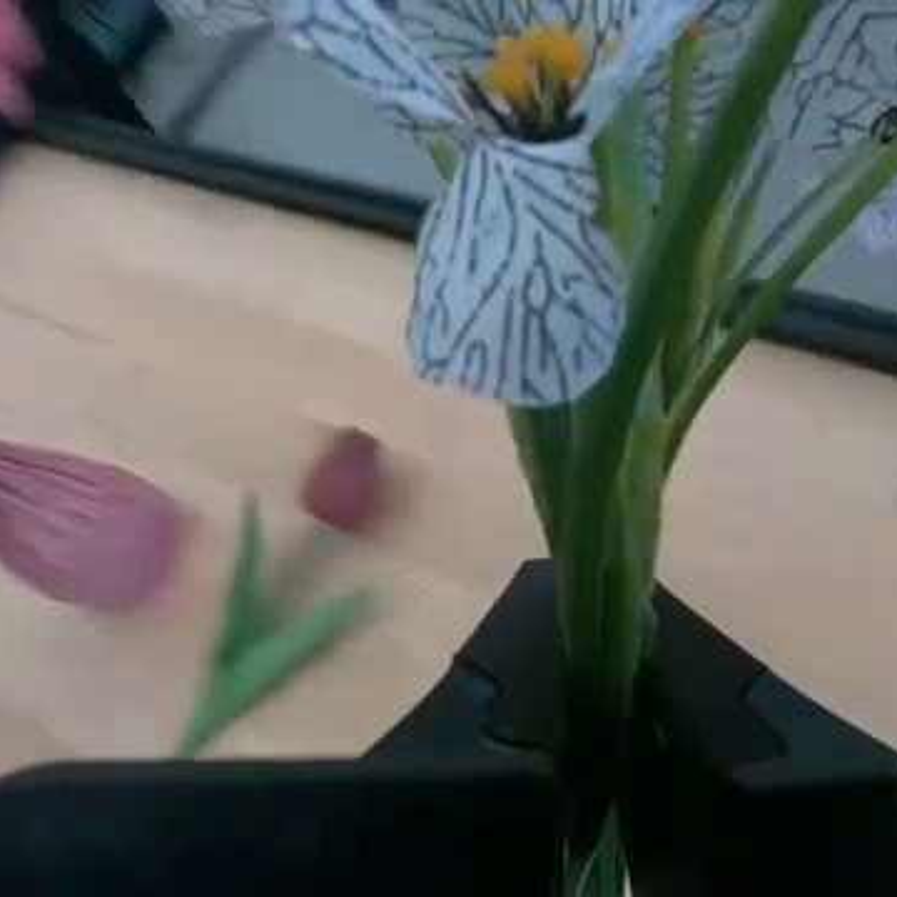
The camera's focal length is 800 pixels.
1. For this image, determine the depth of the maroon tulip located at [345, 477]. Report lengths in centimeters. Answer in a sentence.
In camera coordinates, the maroon tulip located at [345, 477] has a depth of 35.2 cm.
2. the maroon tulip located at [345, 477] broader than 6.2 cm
Nope.
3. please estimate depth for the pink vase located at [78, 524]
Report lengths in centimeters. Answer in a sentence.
The estimated depth of the pink vase located at [78, 524] from the camera is 35.0 cm.
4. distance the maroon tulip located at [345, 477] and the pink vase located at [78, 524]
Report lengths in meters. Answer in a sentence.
From the maroon tulip located at [345, 477] to the pink vase located at [78, 524] it is 0.119 m.
